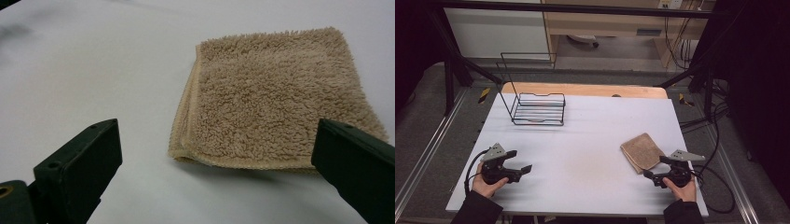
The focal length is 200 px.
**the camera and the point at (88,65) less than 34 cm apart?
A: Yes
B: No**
A

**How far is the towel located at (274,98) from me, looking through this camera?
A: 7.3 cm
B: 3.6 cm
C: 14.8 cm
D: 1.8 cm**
C

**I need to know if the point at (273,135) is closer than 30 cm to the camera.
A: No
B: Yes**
B

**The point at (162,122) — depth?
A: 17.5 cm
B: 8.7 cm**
A

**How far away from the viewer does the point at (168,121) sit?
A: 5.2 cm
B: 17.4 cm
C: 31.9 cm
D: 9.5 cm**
B

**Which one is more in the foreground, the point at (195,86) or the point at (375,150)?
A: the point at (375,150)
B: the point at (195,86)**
A

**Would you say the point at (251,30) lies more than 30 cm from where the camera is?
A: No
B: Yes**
A

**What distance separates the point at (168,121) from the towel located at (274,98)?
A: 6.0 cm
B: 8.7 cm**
B

